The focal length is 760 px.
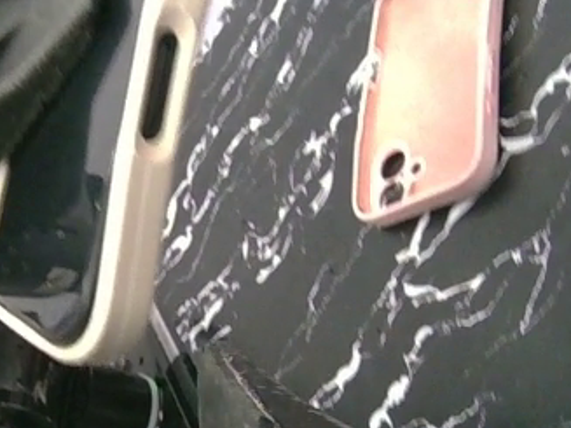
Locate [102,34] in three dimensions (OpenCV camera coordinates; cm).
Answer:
(-3.8, -3.7, 15.5)

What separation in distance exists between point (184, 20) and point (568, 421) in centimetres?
21.1

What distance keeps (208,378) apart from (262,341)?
30.1 cm

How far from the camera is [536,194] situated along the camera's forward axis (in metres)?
0.33

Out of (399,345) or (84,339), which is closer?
(84,339)

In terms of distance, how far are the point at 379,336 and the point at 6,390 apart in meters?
0.20

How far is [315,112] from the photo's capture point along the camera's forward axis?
485 mm

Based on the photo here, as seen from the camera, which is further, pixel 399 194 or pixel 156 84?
pixel 399 194

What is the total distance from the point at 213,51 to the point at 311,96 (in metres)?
0.18

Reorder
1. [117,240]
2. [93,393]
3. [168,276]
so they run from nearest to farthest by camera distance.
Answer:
1. [117,240]
2. [93,393]
3. [168,276]

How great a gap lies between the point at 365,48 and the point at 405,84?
0.06 m

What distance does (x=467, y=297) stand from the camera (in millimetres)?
336

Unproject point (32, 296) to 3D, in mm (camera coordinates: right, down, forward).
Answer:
(-54, 17, 155)

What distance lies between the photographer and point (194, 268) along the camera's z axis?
0.53m

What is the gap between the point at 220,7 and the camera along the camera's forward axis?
0.68m

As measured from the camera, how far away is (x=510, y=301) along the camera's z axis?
0.32m

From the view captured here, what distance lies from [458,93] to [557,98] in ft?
0.17

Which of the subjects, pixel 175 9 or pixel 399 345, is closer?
pixel 175 9

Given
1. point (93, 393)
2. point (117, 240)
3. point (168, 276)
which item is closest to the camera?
point (117, 240)

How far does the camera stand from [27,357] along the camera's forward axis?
0.40m

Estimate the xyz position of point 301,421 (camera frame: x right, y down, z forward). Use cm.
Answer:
(0.2, 2.8, 10.3)

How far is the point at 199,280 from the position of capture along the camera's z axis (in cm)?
51.9

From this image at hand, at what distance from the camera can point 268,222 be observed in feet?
1.57
